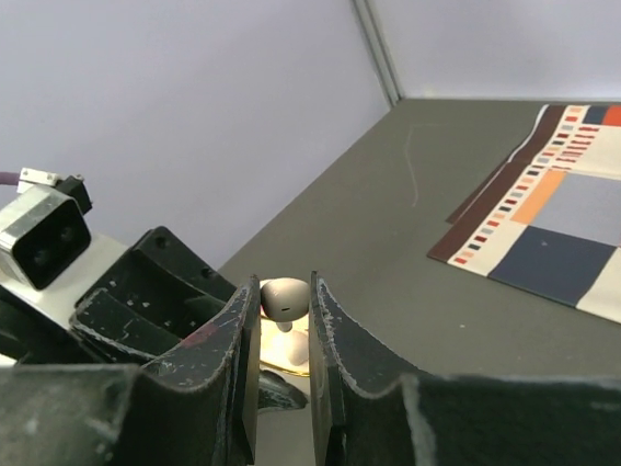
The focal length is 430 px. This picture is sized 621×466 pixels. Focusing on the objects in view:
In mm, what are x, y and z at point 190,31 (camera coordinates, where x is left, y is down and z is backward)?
(185, -309, -645)

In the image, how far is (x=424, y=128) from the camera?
768 millimetres

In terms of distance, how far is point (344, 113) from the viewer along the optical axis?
0.87 metres

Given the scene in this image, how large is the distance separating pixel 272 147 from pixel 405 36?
13.19 inches

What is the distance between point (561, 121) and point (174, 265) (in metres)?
0.59

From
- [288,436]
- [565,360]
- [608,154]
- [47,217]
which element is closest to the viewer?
[47,217]

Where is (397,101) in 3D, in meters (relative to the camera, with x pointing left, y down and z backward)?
(-0.187, -0.285, -0.930)

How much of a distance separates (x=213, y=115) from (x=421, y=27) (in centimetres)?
41.3

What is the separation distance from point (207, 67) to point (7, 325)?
1.728 feet

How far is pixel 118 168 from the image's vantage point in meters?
0.63

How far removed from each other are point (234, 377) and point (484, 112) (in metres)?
0.76

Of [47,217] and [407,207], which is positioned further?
[407,207]

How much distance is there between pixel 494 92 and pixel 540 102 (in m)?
0.11

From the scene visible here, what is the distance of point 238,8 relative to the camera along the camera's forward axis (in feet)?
2.24

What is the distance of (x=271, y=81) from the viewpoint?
0.75 m

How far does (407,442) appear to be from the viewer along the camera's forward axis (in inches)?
1.36

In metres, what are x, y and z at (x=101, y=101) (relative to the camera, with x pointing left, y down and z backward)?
(0.297, -0.186, -0.594)

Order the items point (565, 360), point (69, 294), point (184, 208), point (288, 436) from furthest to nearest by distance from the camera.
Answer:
point (184, 208), point (288, 436), point (565, 360), point (69, 294)

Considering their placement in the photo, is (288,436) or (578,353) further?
(288,436)

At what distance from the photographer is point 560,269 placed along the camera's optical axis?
44.5cm

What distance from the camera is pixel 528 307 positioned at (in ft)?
1.42

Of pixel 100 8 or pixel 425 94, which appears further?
pixel 425 94

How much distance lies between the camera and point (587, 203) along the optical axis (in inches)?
19.36
